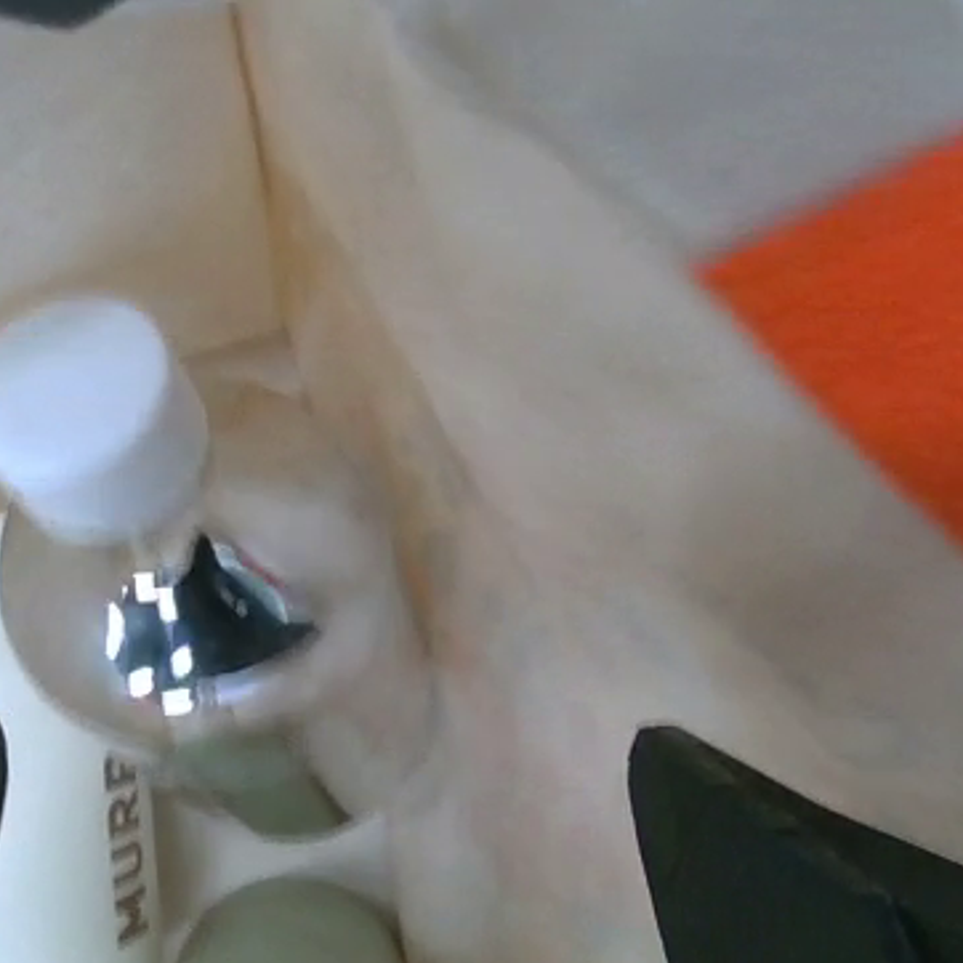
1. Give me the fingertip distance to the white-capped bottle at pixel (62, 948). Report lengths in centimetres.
13.4 centimetres
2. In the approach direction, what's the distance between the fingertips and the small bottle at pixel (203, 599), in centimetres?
3.1 centimetres
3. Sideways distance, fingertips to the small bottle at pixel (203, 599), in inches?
Left: 0.8 inches
